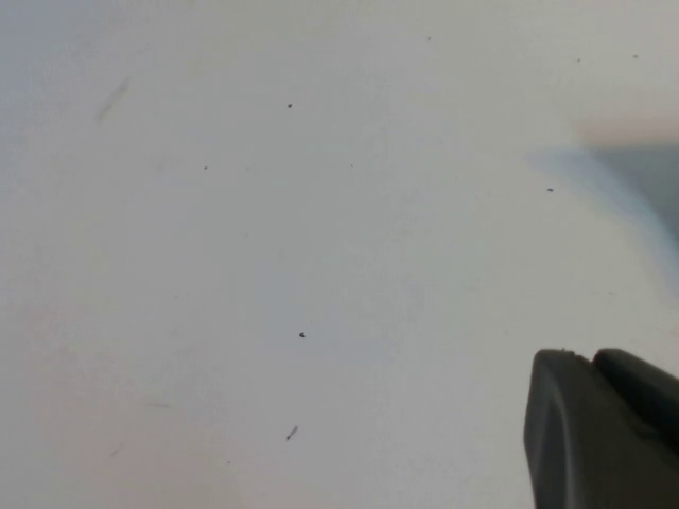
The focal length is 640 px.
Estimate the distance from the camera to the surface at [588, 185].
370 mm
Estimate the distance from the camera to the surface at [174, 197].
411 mm
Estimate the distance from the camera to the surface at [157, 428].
290 mm
